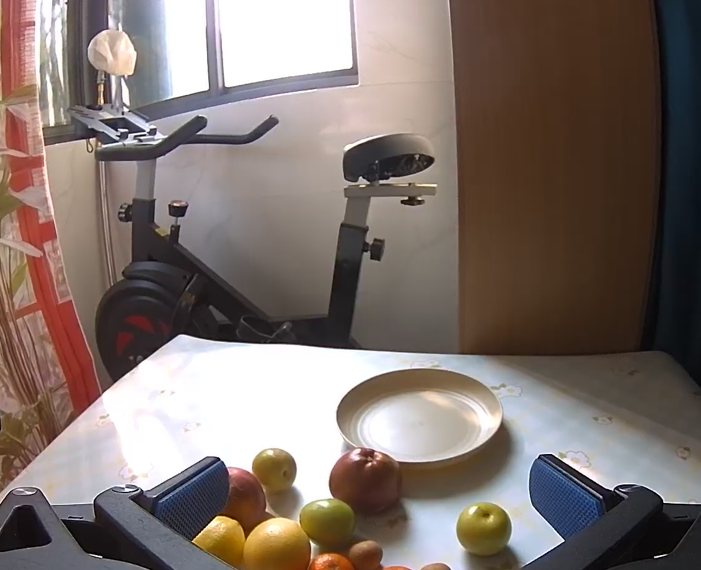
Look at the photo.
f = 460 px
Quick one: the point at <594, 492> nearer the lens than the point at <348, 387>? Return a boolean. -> True
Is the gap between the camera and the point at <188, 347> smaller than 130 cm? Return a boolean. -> True
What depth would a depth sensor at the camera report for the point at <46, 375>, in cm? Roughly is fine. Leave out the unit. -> 86
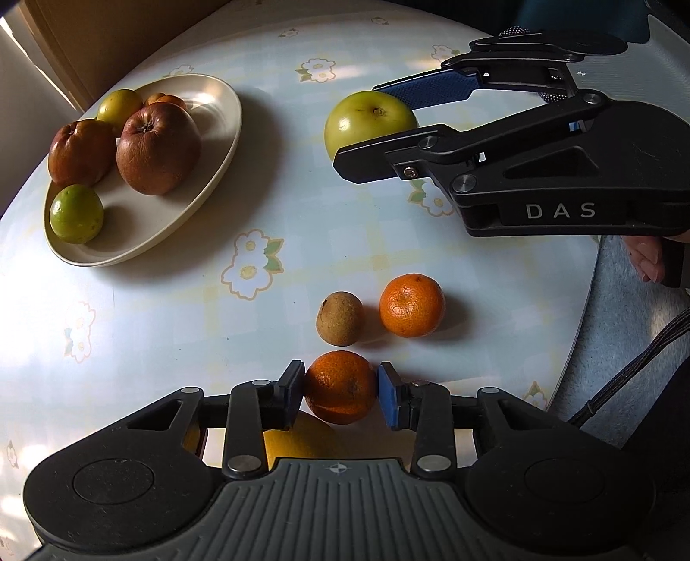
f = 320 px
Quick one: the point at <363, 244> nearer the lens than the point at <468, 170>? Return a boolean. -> False
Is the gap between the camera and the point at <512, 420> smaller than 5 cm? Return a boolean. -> False
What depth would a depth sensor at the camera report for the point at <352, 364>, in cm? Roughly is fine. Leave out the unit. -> 14
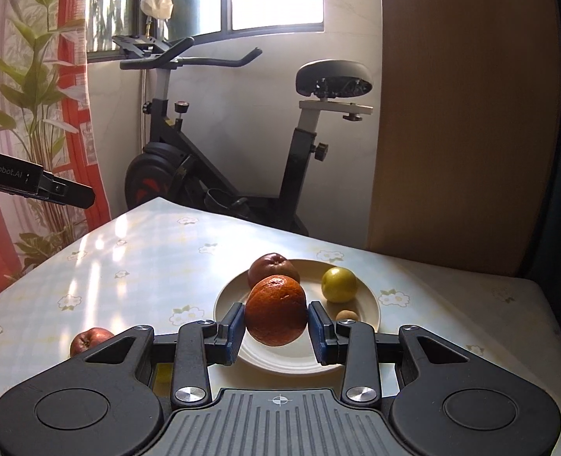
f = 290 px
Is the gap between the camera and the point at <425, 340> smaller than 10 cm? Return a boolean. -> True
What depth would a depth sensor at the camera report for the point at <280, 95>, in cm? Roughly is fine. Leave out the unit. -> 105
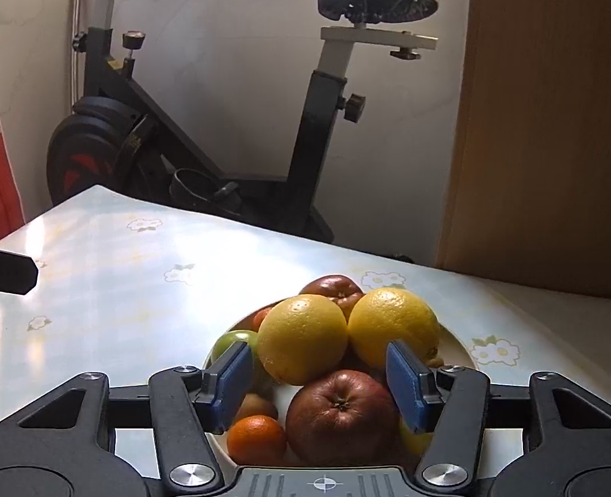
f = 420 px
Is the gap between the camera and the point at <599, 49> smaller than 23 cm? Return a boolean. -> False
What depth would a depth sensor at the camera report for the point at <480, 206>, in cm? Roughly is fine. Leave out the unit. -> 42
